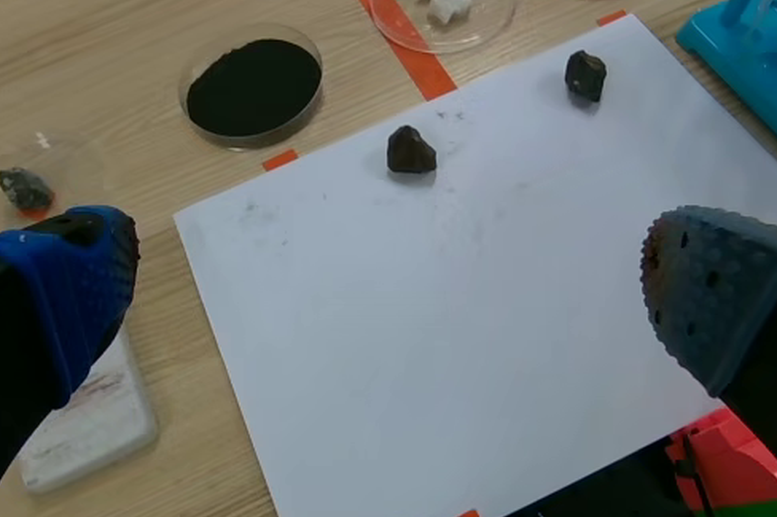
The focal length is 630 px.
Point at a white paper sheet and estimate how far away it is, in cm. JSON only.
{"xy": [440, 349], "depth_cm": 29.9}
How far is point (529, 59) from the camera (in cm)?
37.2
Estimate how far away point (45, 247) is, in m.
0.088
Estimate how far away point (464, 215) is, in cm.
33.0
